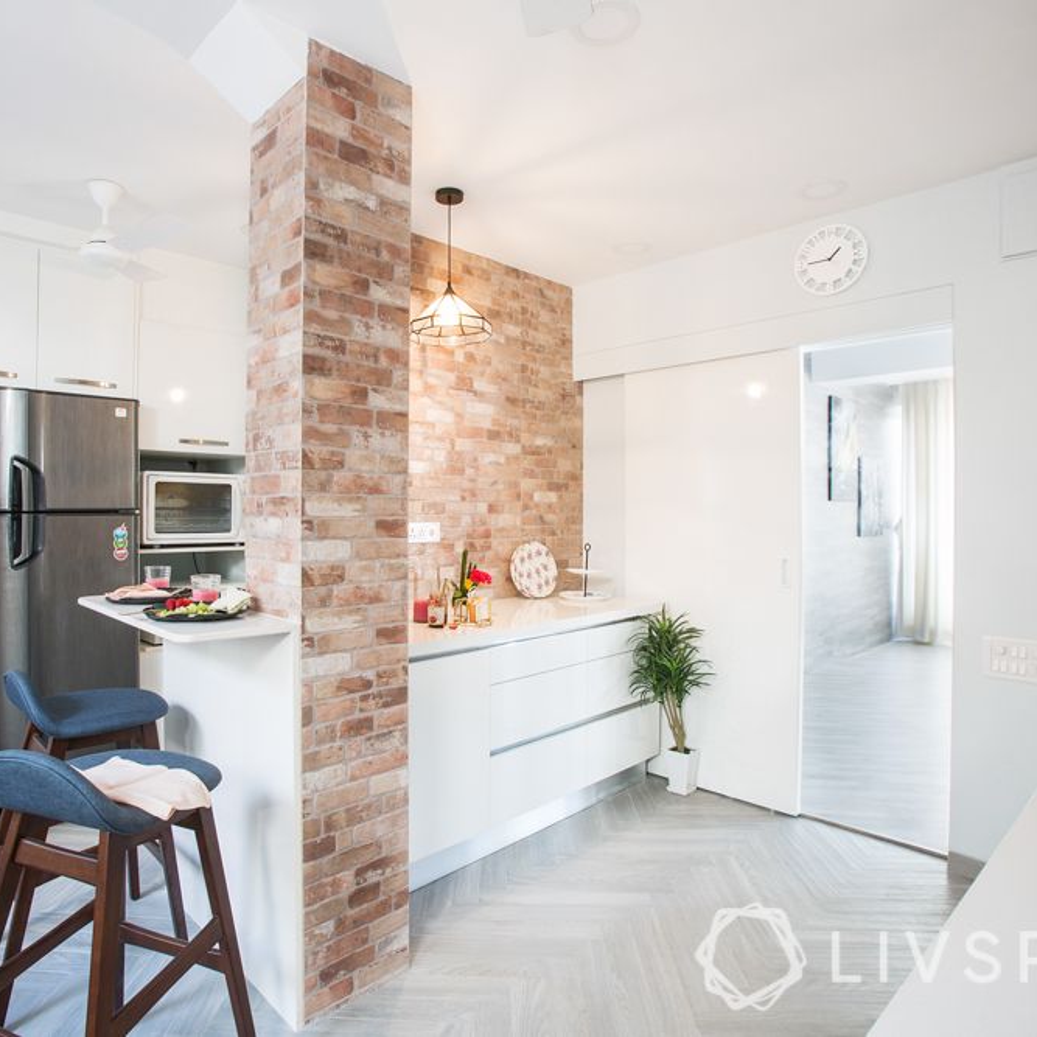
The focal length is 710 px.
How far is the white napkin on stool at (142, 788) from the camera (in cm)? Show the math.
Edge pixels: (73, 767), (211, 793)
True size parallel to the image plane ≈ 33.2 cm
Apparent size = √((211 - 73)² + (793 - 767)²) = 140 px
Distance from the camera = focal length × true size / apparent size = 710 × 33.2 / 140 = 168.4 cm
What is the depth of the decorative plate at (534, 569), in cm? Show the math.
Edge pixels: (533, 540), (533, 599)
True size parallel to the image plane ≈ 31.7 cm
Apparent size = 599 - 540 = 59 px
Distance from the camera = focal length × true size / apparent size = 710 × 31.7 / 59 = 381.5 cm
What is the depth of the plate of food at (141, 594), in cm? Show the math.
Edge pixels: (104, 594), (182, 594)
True size parallel to the image plane ≈ 25.1 cm
Apparent size = 182 - 104 = 78 px
Distance from the camera = focal length × true size / apparent size = 710 × 25.1 / 78 = 228.5 cm
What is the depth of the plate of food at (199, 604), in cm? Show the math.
Edge pixels: (144, 613), (254, 600)
True size parallel to the image plane ≈ 31.3 cm
Apparent size = √((254 - 144)² + (613 - 600)²) = 111 px
Distance from the camera = focal length × true size / apparent size = 710 × 31.3 / 111 = 200.2 cm
